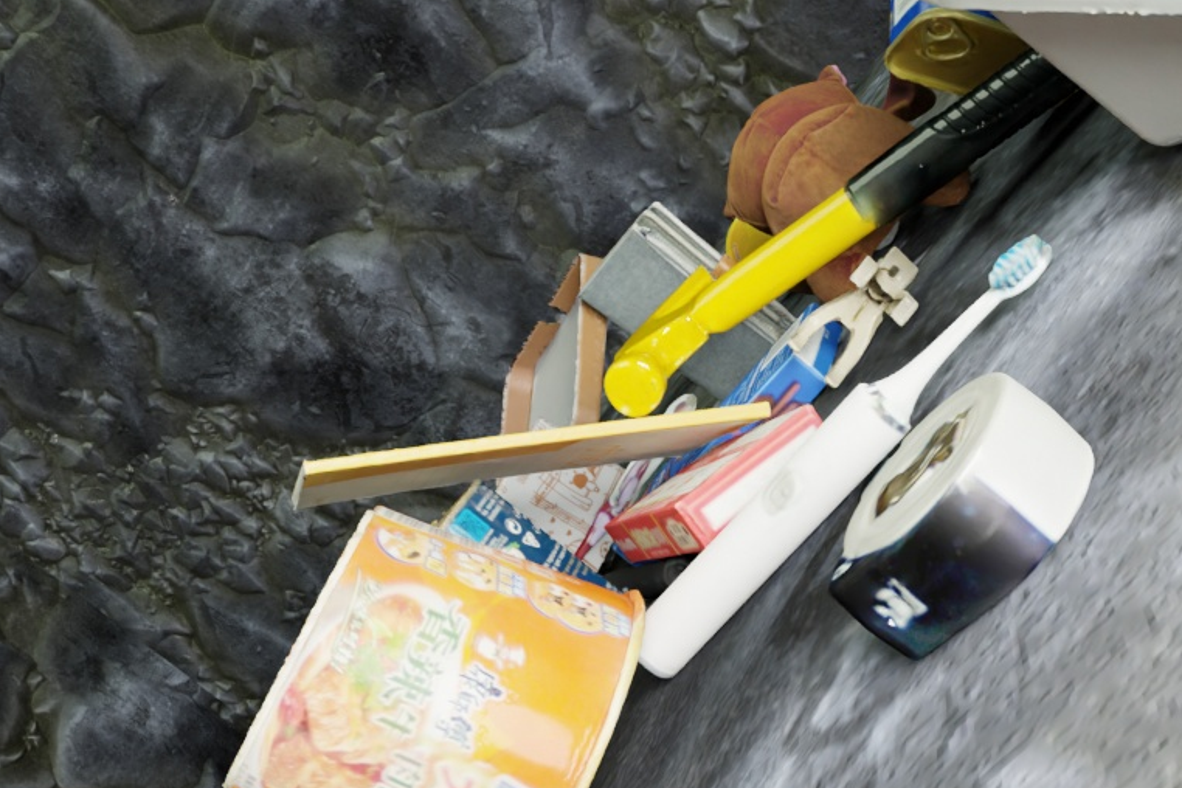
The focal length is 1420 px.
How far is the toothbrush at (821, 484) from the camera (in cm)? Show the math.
Edge pixels: (1044, 242), (640, 660)
True size across the line of sight ≈ 21.9 cm
Apparent size = √((1044 − 640)² + (660 − 242)²) = 581 px
Distance = focal length × true size ÷ apparent size = 1420 × 21.9 ÷ 581 = 53.5 cm
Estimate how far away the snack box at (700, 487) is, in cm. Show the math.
Edge pixels: (625, 558), (820, 416)
True size across the line of sight ≈ 11.2 cm
Apparent size = √((820 − 625)² + (558 − 416)²) = 241 px
Distance = focal length × true size ÷ apparent size = 1420 × 11.2 ÷ 241 = 66.0 cm
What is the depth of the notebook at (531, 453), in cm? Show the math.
Edge pixels: (293, 486), (762, 420)
True size across the line of sight ≈ 22.5 cm
Apparent size = √((762 − 293)² + (486 − 420)²) = 474 px
Distance = focal length × true size ÷ apparent size = 1420 × 22.5 ÷ 474 = 67.4 cm
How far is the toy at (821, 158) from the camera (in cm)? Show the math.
Edge pixels: (759, 235), (933, 100)
True size across the line of sight ≈ 13.1 cm
Apparent size = √((933 − 759)² + (235 − 100)²) = 220 px
Distance = focal length × true size ÷ apparent size = 1420 × 13.1 ÷ 220 = 84.6 cm
